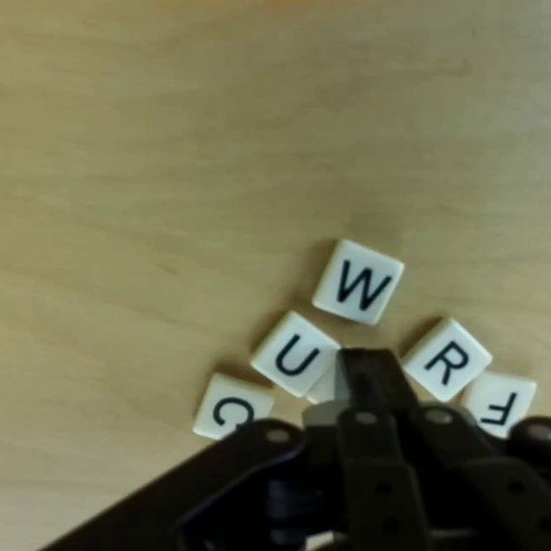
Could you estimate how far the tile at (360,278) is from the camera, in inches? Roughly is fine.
Somewhere near 6 inches.
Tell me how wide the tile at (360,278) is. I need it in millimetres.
19 millimetres or so.
